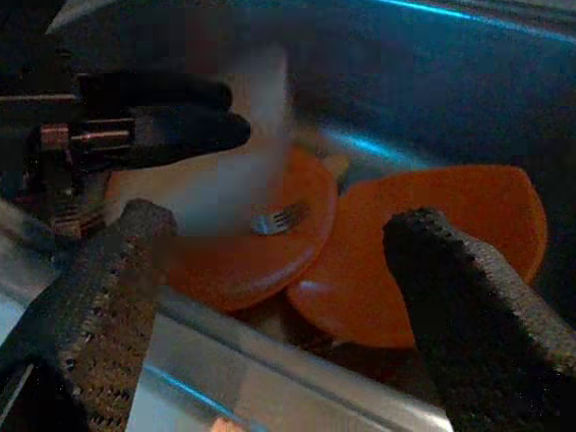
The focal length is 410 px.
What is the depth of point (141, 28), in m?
0.393
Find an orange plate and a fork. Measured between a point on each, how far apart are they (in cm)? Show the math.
Orange plate: at (346, 293), depth: about 32.1 cm
Fork: at (278, 222), depth: about 37.7 cm
Gap in the image plane: about 7.1 cm
Depth gap = 37.7 - 32.1 = 5.6 cm
Total distance = sqrt(gap in the image plane^2 + depth gap^2) = sqrt(7.1^2 + 5.6^2) = 9.0 cm
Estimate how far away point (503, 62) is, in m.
0.351
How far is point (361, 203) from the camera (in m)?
0.382
